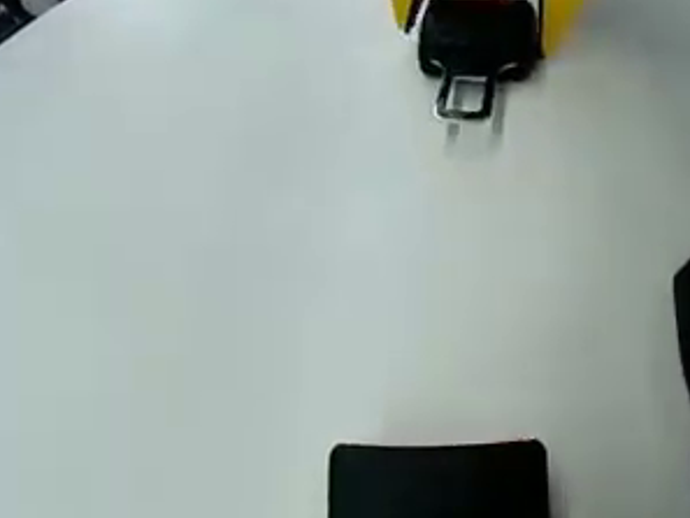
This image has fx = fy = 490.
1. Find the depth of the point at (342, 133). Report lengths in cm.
about 20.4 cm
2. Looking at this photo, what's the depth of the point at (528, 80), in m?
about 0.200 m
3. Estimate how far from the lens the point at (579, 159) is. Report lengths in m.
about 0.170 m
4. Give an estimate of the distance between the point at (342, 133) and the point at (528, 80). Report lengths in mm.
about 84 mm
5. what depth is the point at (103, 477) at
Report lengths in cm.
about 15.2 cm
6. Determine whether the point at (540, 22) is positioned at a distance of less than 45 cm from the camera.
yes
